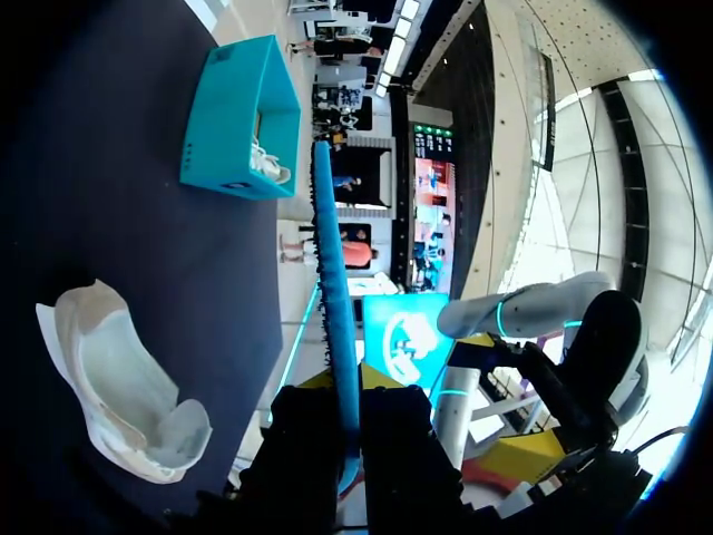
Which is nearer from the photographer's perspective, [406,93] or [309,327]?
[309,327]

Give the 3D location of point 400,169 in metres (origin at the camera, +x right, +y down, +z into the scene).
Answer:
(1.530, -3.407, 7.170)

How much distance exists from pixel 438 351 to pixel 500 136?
18.956 ft

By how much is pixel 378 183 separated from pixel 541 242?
17.402ft

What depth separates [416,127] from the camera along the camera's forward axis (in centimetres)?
639.0

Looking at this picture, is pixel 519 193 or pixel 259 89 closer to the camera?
pixel 259 89

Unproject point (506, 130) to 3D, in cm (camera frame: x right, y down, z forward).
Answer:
(381.4, -356.5, 419.0)

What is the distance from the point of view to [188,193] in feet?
1.082

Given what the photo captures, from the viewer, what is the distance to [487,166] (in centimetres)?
504.2

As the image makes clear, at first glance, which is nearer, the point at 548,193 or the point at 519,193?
the point at 548,193

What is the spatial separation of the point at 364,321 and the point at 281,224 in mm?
3015

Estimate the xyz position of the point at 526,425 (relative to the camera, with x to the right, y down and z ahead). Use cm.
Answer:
(216.3, 190.9, 188.9)

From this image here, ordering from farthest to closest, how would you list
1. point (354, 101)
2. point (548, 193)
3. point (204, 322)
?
point (354, 101), point (548, 193), point (204, 322)

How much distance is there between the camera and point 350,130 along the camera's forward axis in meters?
6.744

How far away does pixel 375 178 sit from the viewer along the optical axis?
24.052ft

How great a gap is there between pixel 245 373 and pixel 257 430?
1073 mm

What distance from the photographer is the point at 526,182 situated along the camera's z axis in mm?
4415

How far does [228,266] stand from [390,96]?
839.3 centimetres

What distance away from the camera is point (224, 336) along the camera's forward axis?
1.602ft

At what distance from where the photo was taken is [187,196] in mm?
328

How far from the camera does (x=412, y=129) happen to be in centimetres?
643.1

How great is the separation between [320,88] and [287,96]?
6.960 m

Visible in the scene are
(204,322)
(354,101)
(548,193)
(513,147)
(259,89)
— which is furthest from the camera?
(354,101)
